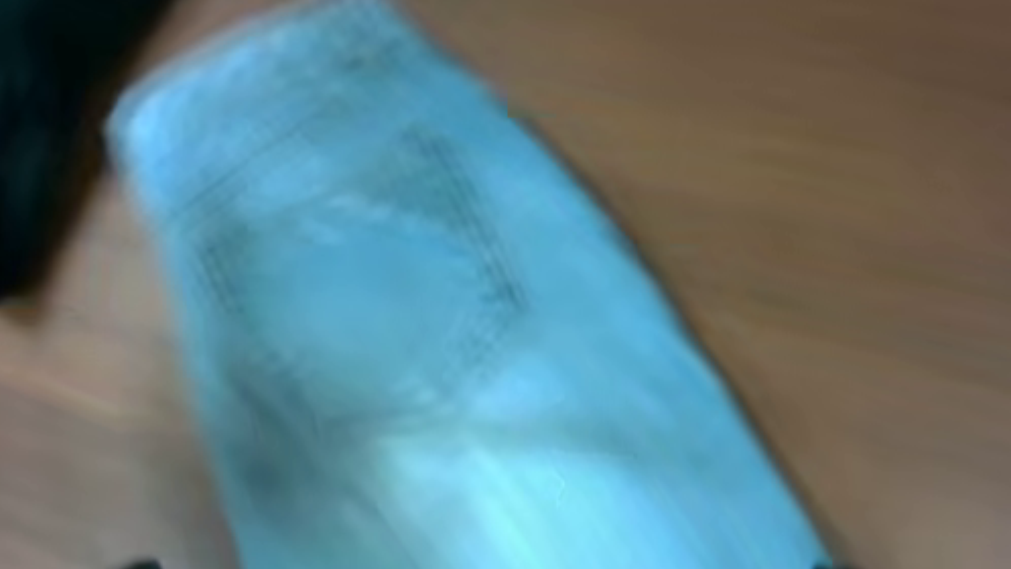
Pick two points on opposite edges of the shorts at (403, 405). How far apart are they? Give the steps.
Real size ≈ 22.4 cm
Edges: (212, 460), (681, 326)
Size in pixels = √((681 − 212)² + (460 − 326)²) = 488 px
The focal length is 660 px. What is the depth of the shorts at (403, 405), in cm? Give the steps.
Depth = focal length × real size ÷ size in pixels = 660 × 22.4 ÷ 488 = 30.3 cm
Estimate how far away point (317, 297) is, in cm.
30.6
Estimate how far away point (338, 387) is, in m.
0.30
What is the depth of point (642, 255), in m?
0.33
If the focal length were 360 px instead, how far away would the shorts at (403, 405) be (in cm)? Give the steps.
Depth = focal length × real size ÷ size in pixels = 360 × 22.4 ÷ 488 = 16.5 cm
